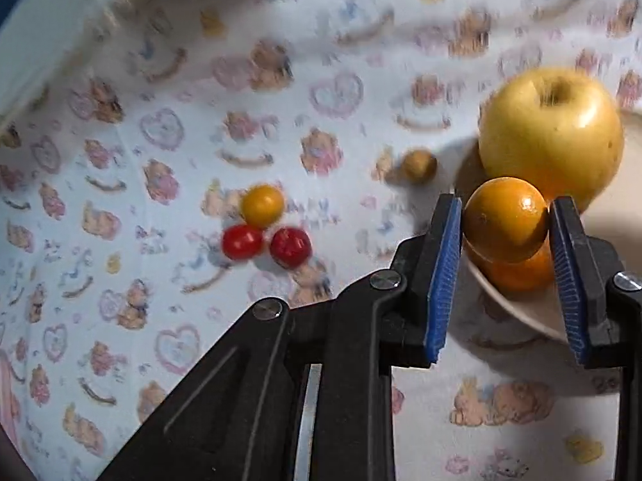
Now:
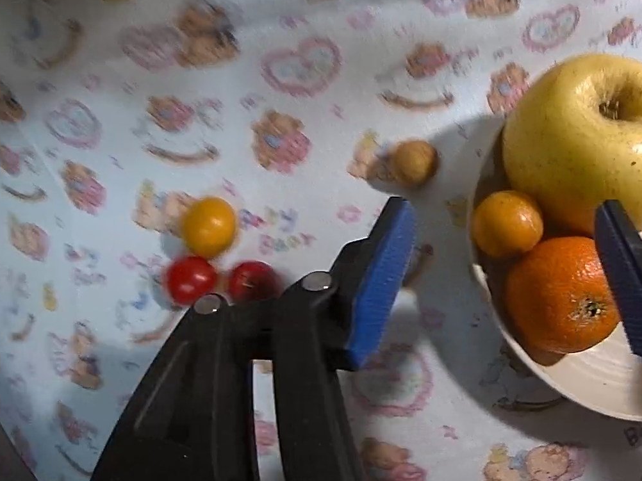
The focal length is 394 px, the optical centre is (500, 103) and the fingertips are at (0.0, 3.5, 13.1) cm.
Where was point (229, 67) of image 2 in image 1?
[286, 92]
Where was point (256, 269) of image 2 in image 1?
[295, 235]
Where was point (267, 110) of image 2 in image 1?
[312, 127]
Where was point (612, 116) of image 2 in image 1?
[549, 105]
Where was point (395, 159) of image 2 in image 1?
[405, 165]
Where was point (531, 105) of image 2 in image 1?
[490, 106]
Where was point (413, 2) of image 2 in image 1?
[410, 45]
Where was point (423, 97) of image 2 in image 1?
[426, 120]
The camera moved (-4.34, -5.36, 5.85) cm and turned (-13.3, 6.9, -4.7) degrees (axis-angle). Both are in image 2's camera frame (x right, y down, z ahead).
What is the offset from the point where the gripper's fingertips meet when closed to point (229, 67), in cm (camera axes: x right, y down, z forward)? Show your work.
In image 1: (286, 92)
Lens distortion: significant, but it mostly cancels in the depth
Corrected for the turn = (286, 92) rotated by (13.3, -6.9, 4.7) degrees = (215, -29)
Disparity in y = -29 − 67 = -96 px
Pixels from centre = -29 − 103 = -132 px
Depth = (focal length × move down − pixels from centre × move ahead) / disparity = (394 × (-5.36) − (-132) × 5.85) / (-96) = (-2111.84 − (-772.2)) / (-96) = -1339.64 / (-96) = 14.0 cm
Right of the camera ≈ -11.7 cm
Down from the camera ≈ -1.6 cm
From the fingertips = (right, down, depth) − fingertips = (-11.7, -1.6, 14.0) − (0.0, 3.5, 13.1) = (-11.7, -5.1, 0.9) cm
Would the fingertips close on that exact spot? no
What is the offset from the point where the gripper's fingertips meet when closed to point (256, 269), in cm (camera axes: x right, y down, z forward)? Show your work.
In image 1: (295, 235)
Lens distortion: too large to triangulate
Depth ≈ 13.1 cm
Right of the camera ≈ -10.3 cm
Down from the camera ≈ 7.0 cm
From the fingertips = (right, down, depth) − fingertips = (-10.3, 7.0, 13.1) − (0.0, 3.5, 13.1) = (-10.3, 3.5, 0.0) cm
Would the fingertips close on that exact spot? no
